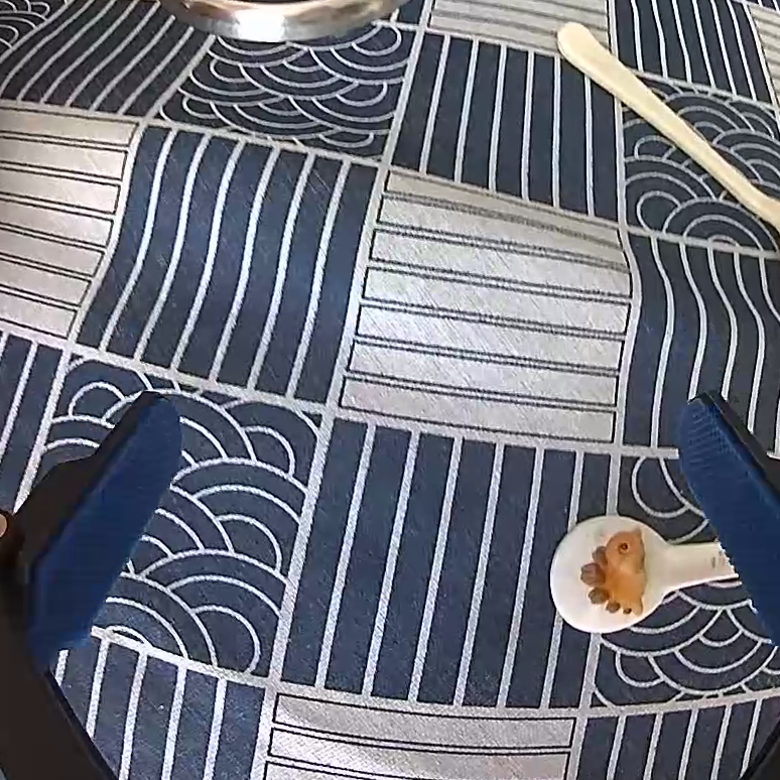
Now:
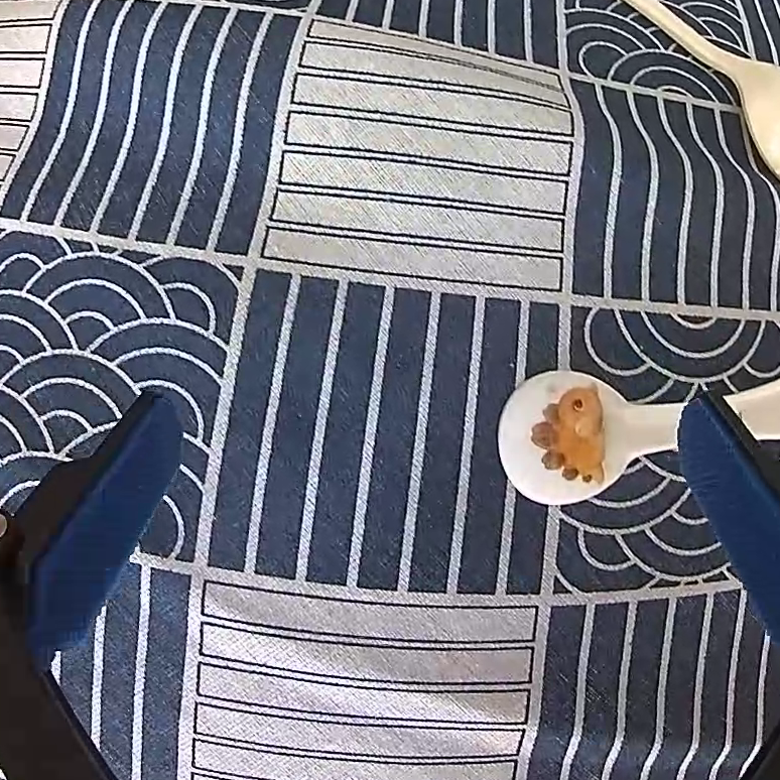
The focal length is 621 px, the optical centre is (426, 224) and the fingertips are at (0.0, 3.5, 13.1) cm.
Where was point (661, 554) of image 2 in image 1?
[688, 672]
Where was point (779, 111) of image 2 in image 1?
out of view
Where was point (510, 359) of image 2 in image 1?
[564, 505]
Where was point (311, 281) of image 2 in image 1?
[386, 431]
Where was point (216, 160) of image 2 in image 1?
[294, 308]
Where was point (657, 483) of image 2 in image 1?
[688, 611]
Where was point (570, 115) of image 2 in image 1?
[629, 275]
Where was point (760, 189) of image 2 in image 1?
out of view
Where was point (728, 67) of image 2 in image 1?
[773, 215]
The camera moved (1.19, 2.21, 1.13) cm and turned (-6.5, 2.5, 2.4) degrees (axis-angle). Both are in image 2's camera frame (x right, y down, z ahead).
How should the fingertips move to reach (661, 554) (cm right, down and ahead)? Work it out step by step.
Match in image 1: (688, 672)
Lens distortion: too large to triangulate
Depth ≈ 12.5 cm
Right of the camera ≈ 5.6 cm
Down from the camera ≈ 7.9 cm
From the fingertips = (right, down, depth) − fingertips = (5.6, 7.9, 12.5) − (0.0, 3.5, 13.1) = (5.6, 4.4, -0.6) cm
Would closing now pinch that exact spot? no
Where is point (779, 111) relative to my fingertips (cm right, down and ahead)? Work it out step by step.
Match in image 1: out of view, so can't triangulate
Depth ≈ 17.0 cm
Right of the camera ≈ 11.1 cm
Down from the camera ≈ -3.5 cm
From the fingertips = (right, down, depth) − fingertips = (11.1, -3.5, 17.0) − (0.0, 3.5, 13.1) = (11.1, -7.0, 3.9) cm
Would closing now pinch that exact spot? no
